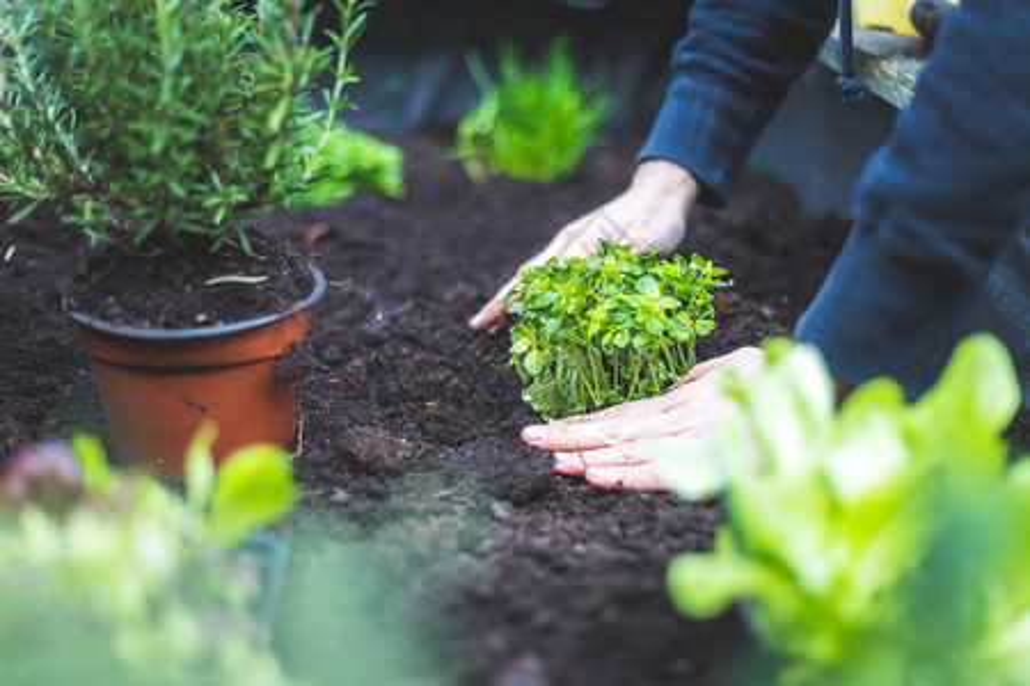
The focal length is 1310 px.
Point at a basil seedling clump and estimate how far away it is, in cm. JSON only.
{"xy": [609, 328], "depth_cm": 84.4}
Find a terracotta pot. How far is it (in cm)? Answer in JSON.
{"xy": [195, 383], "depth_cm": 77.5}
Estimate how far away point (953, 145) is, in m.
0.705
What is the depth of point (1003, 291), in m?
1.015
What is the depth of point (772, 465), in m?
0.607
